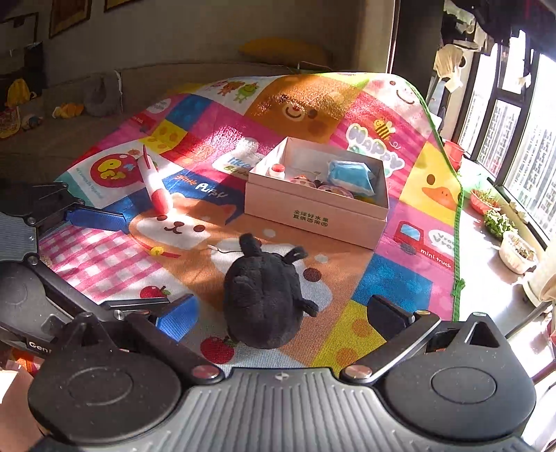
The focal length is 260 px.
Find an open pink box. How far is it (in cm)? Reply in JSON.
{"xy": [313, 212], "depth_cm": 35.0}
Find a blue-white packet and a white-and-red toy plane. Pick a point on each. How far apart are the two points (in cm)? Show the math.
Blue-white packet: pixel (351, 176), depth ≈ 39.0 cm
White-and-red toy plane: pixel (155, 183), depth ≈ 36.7 cm
Offset across the image ≈ 30.7 cm
Depth offset = 39.0 - 36.7 = 2.3 cm
Distance = sqrt(offset across the image^2 + depth offset^2) = sqrt(30.7^2 + 2.3^2) = 30.8 cm
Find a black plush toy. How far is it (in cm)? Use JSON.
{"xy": [264, 296], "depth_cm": 18.4}
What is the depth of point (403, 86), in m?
0.505
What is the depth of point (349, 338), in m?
0.243
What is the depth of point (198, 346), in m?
0.213
